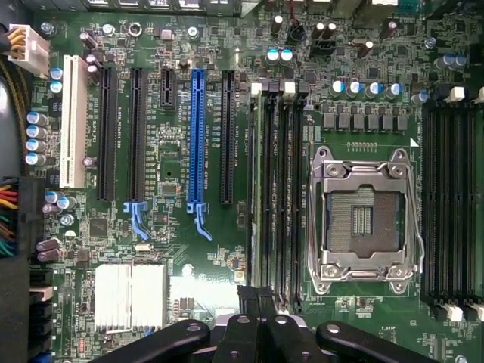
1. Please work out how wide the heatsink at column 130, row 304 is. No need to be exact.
2 in, roughly.
